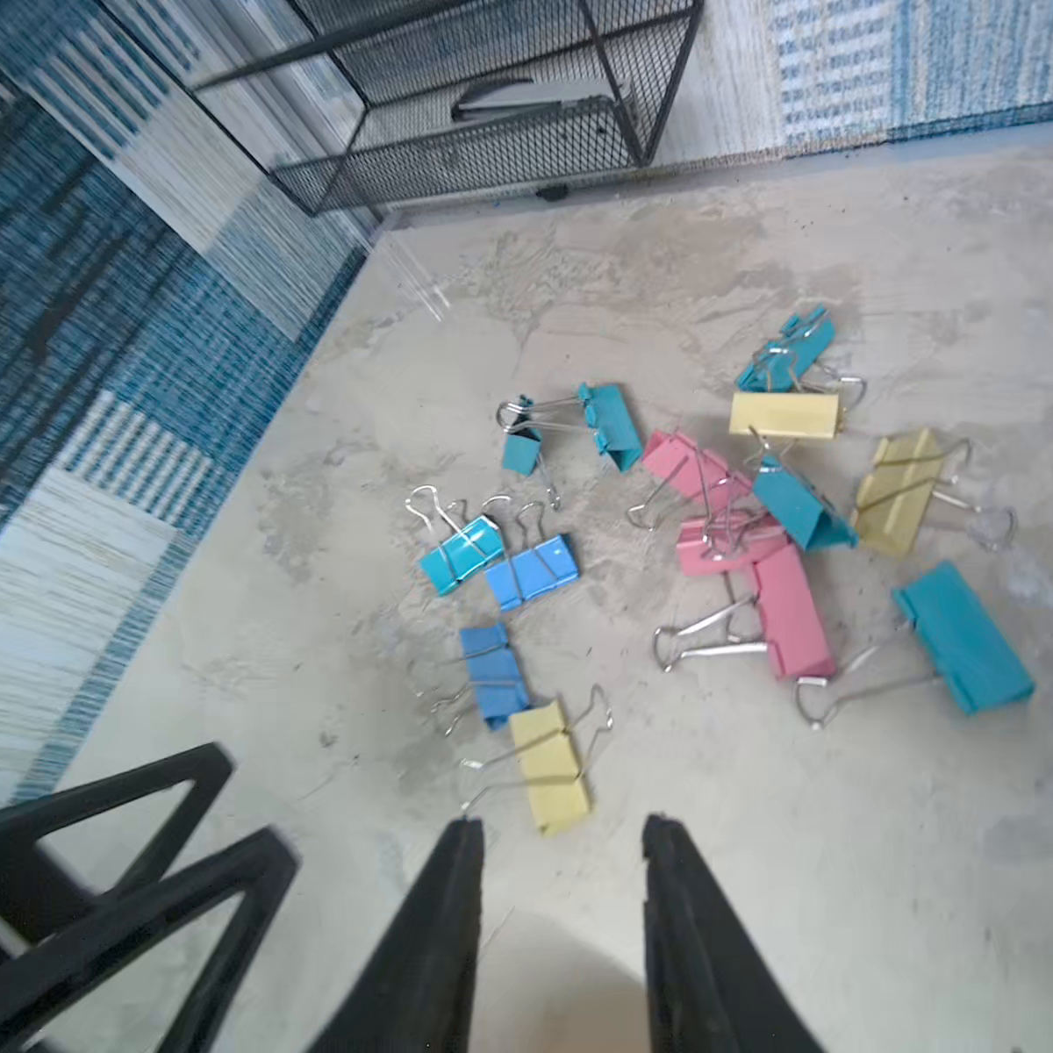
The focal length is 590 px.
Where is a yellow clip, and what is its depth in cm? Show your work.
Location: (791, 414)
Edge pixels: (731, 413), (840, 416)
Apparent size = √((840 - 731)² + (416 - 413)²) = 109 px
Real size ≈ 5.1 cm
Depth = focal length × real size / apparent size = 590 × 5.1 / 109 = 27.6 cm
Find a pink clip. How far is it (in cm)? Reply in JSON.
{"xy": [796, 638], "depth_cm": 25.3}
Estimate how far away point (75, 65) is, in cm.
45.0
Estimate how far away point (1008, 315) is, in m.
0.288
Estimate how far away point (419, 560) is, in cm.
39.3
